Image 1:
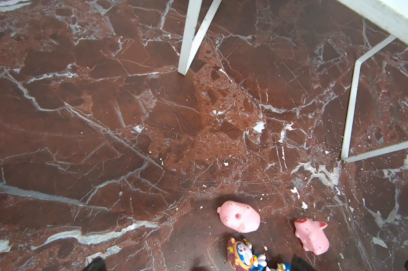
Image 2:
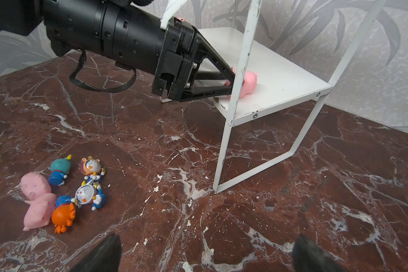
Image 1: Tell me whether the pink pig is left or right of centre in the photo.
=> right
